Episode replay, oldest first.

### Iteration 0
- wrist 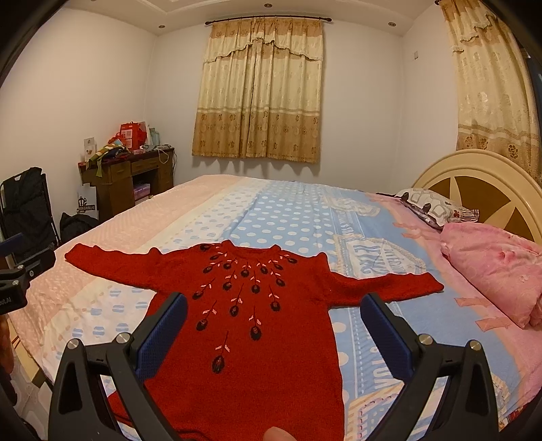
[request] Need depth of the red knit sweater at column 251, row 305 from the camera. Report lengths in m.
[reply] Roughly 0.37 m.

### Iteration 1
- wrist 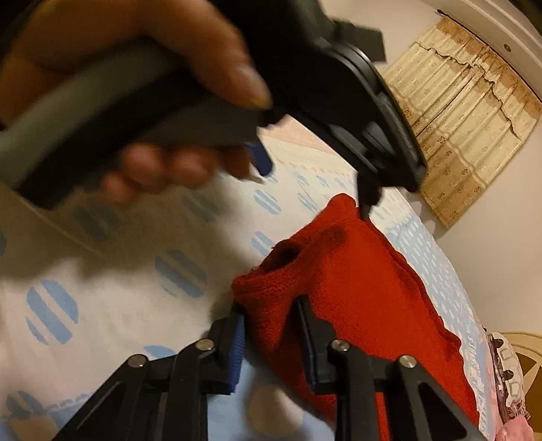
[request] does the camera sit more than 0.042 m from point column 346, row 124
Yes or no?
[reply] Yes.
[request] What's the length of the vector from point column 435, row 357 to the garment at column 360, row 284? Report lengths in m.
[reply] Roughly 0.16 m.
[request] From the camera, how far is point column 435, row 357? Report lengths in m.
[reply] Roughly 0.18 m.
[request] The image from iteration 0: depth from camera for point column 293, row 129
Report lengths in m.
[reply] Roughly 1.95 m.
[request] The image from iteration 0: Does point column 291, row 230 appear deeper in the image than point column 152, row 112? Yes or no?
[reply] No.
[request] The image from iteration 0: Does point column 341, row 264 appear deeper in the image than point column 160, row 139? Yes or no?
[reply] No.
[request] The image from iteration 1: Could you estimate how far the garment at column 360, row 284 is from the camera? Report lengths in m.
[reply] Roughly 0.17 m.
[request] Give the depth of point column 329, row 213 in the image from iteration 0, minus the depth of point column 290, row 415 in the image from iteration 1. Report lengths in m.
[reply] 0.83 m.
